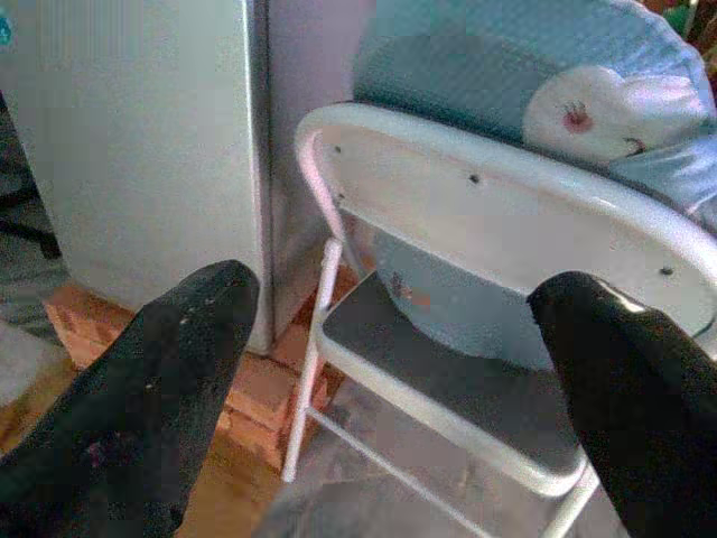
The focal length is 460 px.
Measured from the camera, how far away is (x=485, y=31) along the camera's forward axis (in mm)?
287

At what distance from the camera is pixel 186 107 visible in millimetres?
556

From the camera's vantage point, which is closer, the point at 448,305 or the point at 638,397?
the point at 638,397

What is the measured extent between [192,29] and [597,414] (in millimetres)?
546

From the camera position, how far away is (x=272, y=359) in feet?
2.864

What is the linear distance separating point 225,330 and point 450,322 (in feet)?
1.736

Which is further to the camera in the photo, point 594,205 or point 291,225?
point 291,225

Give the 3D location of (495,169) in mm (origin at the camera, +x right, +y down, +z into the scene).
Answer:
(96, -65, 308)

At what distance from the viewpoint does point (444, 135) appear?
0.313m

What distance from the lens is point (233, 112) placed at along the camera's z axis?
536mm

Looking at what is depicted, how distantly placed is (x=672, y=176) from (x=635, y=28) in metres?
0.086

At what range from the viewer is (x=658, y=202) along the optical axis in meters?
0.265

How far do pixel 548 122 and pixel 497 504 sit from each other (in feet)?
2.630

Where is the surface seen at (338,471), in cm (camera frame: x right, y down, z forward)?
(-3.4, 42.0, 90.9)

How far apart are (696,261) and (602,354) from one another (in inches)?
9.62

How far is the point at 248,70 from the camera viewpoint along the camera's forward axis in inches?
19.63

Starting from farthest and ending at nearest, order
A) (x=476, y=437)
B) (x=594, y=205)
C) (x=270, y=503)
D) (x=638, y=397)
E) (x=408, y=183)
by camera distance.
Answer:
(x=270, y=503) > (x=476, y=437) > (x=408, y=183) > (x=594, y=205) > (x=638, y=397)

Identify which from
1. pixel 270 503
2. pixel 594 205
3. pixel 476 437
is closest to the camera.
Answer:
pixel 594 205

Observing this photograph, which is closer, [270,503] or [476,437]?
[476,437]

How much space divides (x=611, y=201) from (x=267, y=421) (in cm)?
68.8

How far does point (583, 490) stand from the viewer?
1.615 ft

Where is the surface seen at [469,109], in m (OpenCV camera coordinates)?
(0.081, -0.110, 0.316)

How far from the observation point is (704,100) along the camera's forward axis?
23.5 centimetres
